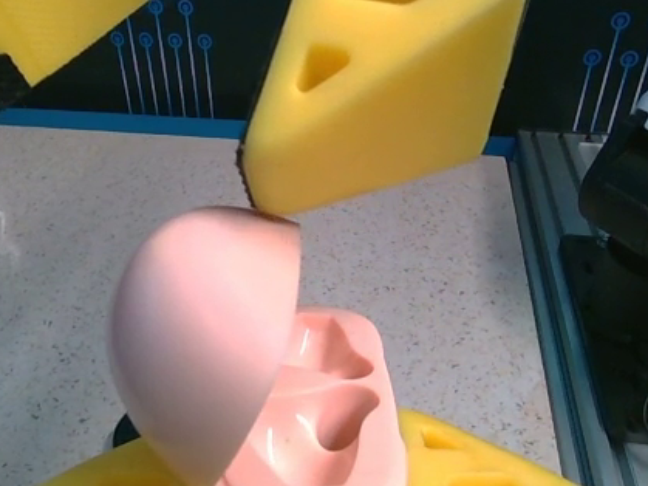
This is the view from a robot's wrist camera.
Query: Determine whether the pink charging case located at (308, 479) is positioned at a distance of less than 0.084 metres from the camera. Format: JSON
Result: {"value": true}
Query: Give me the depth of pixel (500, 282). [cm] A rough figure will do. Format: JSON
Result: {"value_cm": 48}
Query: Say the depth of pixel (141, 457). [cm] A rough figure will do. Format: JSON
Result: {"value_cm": 7}
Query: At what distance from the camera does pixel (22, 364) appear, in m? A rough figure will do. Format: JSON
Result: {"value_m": 0.41}
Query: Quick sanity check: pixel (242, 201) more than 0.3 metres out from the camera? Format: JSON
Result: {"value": true}
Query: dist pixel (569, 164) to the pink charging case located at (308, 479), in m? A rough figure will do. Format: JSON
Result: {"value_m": 0.63}
